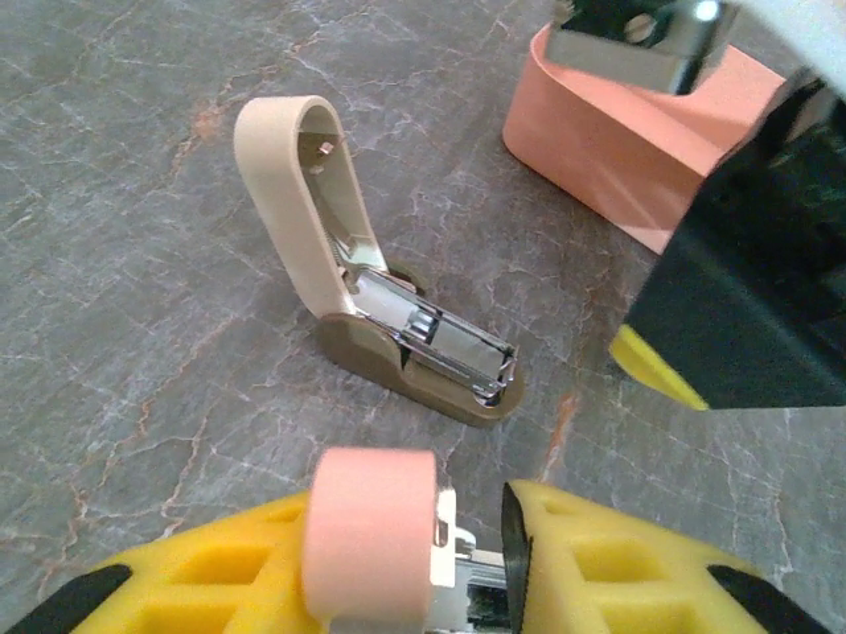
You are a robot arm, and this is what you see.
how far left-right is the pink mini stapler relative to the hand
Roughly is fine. left 6 millimetres
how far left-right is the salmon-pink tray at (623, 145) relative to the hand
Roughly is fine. right 77 millimetres
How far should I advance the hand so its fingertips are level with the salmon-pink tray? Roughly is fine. approx. 143 millimetres
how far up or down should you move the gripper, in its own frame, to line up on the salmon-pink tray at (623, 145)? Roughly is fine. up 45 millimetres
